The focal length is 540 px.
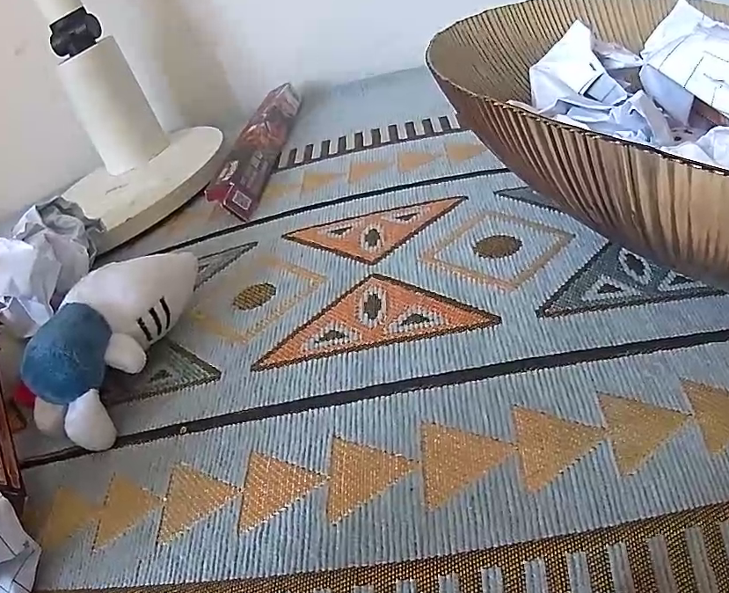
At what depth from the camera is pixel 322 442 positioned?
15.5 cm

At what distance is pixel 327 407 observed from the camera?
0.165 meters

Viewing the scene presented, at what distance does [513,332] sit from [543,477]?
0.180ft

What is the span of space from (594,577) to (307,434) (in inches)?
3.63

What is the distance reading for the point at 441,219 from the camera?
23.3 cm

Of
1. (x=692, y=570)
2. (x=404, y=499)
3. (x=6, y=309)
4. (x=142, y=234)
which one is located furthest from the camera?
(x=142, y=234)

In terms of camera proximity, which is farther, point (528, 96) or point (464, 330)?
point (528, 96)

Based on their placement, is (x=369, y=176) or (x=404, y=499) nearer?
(x=404, y=499)

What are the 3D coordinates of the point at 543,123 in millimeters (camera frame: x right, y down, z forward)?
(43, -45, 126)

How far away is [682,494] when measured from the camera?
114mm

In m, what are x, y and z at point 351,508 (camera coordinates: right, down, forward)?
(-0.003, 0.055, 0.135)

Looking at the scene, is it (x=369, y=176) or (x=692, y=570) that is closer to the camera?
(x=692, y=570)

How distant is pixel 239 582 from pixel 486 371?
0.094 meters

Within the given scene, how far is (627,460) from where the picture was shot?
126 mm

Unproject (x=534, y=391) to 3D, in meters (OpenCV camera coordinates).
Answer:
(0.050, 0.026, 0.151)

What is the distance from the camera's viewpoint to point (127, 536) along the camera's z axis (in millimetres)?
144

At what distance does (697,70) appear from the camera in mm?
172

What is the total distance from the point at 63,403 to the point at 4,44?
37.7 centimetres

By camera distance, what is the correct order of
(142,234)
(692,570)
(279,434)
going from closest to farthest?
(692,570)
(279,434)
(142,234)

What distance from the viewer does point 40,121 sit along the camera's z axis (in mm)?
406

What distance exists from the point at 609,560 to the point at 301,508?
82 mm

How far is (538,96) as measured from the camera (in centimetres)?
20.5

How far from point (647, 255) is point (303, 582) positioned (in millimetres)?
136
